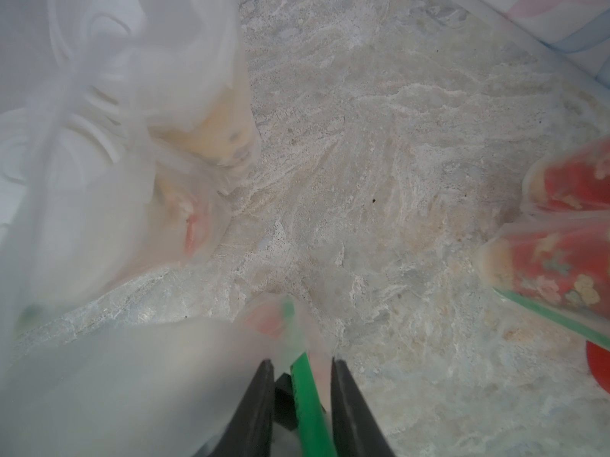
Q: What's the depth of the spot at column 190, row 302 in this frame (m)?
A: 0.293 meters
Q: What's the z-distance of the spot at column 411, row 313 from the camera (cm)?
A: 29.7 centimeters
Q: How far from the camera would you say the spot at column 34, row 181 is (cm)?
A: 11.5 centimeters
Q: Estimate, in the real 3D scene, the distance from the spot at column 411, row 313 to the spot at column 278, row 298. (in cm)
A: 15.5 centimeters
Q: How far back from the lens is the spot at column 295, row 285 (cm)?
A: 29.6 centimeters
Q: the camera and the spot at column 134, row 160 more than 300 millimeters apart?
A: no
